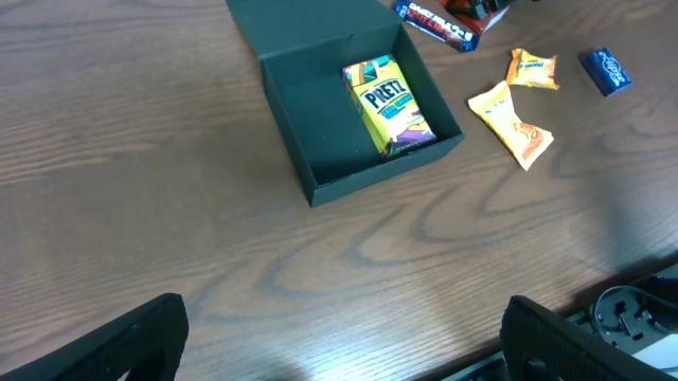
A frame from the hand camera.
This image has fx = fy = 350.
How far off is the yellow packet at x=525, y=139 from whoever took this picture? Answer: About 49.7 centimetres from the camera.
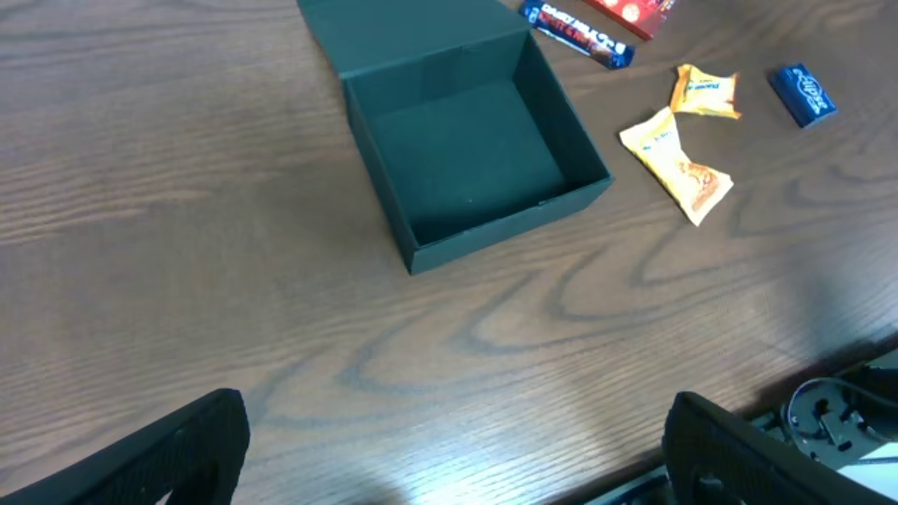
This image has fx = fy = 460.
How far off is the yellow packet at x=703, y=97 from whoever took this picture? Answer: About 53.0 centimetres from the camera.
